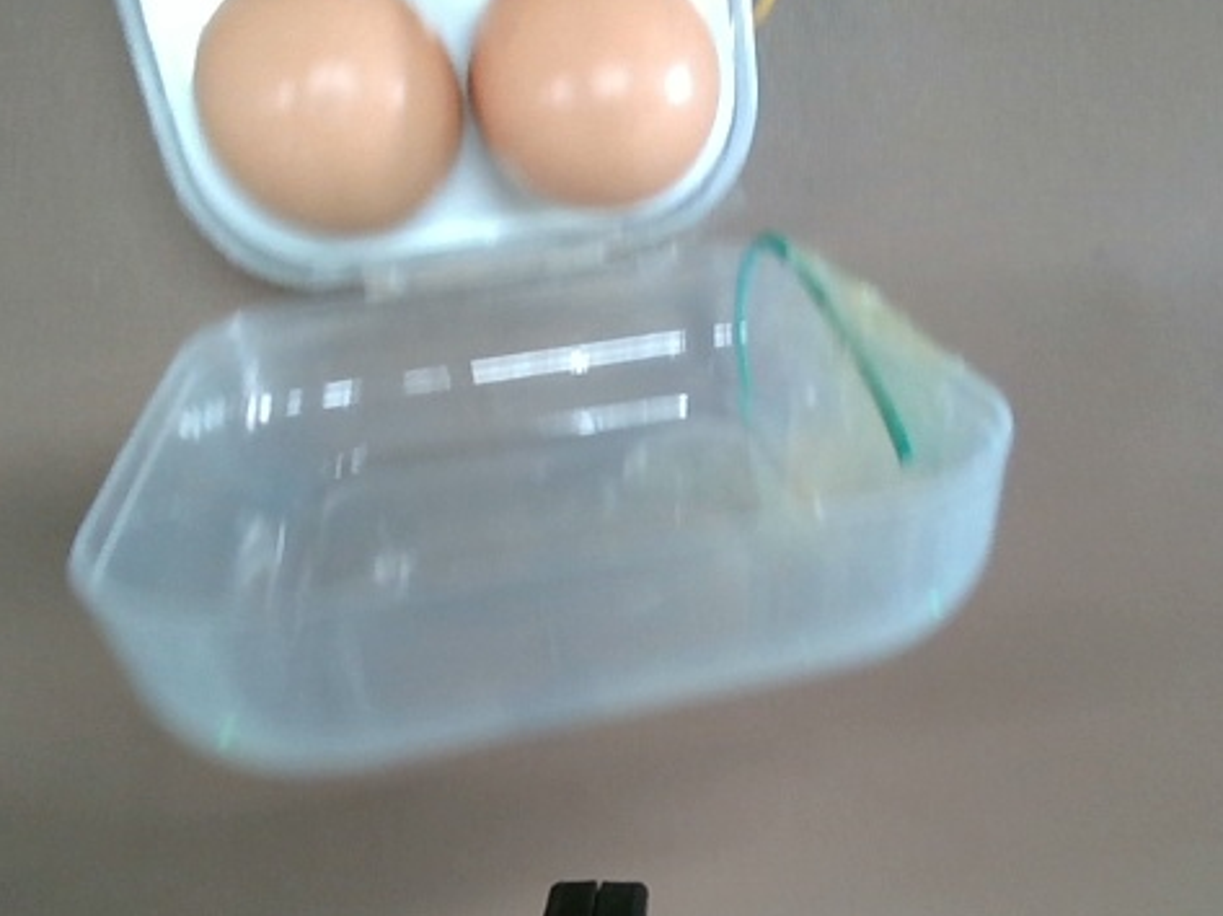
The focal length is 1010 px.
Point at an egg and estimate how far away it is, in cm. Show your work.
Pixel: (593, 60)
Edge pixels: (482, 21), (709, 135)
Apparent span = √((709 - 482)² + (135 - 21)²) = 254 px
Actual span ≈ 4.2 cm
Distance from the camera = focal length · actual span / apparent span = 1010 · 4.2 / 254 = 16.7 cm
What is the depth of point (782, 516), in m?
0.219
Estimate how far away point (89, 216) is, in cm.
19.1
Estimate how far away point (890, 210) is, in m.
0.226
